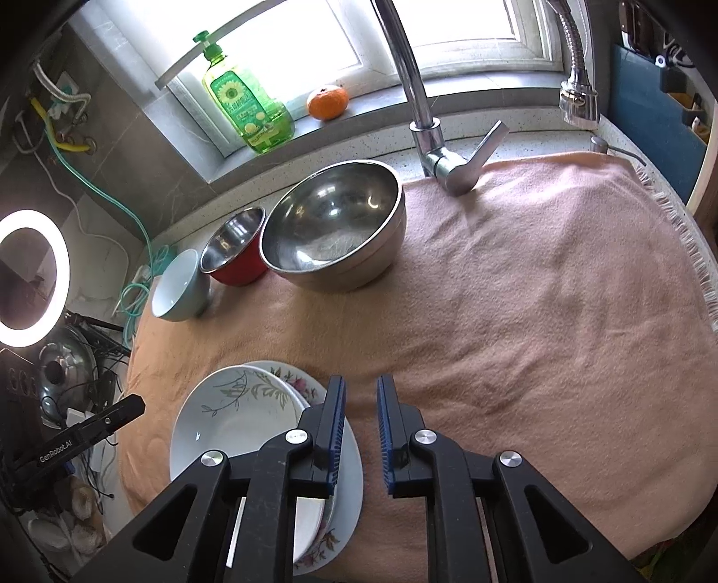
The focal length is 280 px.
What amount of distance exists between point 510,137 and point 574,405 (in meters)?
0.426

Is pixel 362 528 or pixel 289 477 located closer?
pixel 289 477

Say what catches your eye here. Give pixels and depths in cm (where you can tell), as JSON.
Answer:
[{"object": "large steel bowl", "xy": [332, 224], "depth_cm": 27.9}, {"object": "flowered plate", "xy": [305, 386], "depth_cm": 21.7}, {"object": "orange", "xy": [328, 102], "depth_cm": 36.1}, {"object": "ring light", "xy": [32, 278]}, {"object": "tap", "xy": [422, 103], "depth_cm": 23.1}, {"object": "soap bottle", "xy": [245, 106], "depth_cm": 33.8}]

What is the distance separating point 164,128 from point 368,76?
1.358 ft

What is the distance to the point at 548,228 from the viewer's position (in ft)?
0.710

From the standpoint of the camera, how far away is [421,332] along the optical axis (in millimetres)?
226

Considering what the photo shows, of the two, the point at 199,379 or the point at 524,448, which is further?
the point at 199,379

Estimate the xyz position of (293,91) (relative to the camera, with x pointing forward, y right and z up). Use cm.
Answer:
(42.3, -13.7, 45.0)

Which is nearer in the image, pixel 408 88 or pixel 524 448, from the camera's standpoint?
pixel 524 448

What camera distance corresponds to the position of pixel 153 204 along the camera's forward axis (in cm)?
50.4

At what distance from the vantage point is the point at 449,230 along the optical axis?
263 mm

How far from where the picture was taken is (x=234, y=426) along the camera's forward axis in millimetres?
227

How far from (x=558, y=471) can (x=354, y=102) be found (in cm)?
60.3

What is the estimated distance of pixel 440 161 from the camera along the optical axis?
0.265 m

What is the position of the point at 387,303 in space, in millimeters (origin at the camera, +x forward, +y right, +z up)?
(251, 25, 7)

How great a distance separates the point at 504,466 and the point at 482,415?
0.133 m

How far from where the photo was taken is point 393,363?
0.225 m

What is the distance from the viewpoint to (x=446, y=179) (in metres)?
0.260
